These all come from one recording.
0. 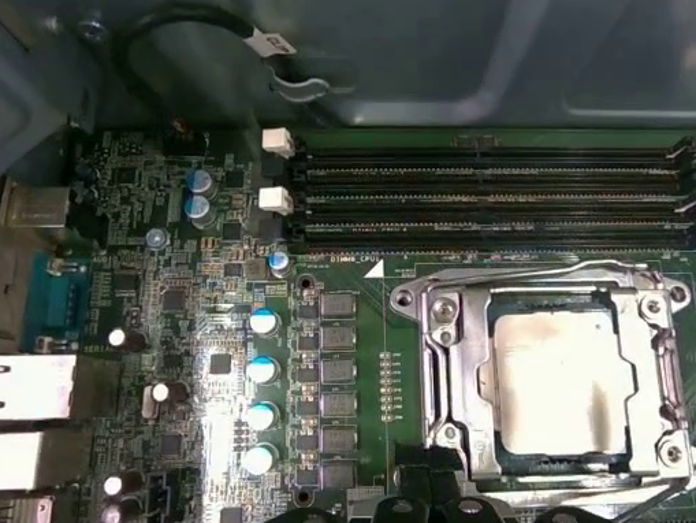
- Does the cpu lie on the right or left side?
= right
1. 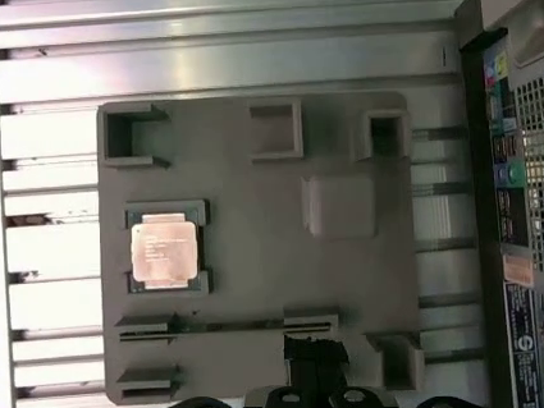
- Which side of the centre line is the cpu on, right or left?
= left
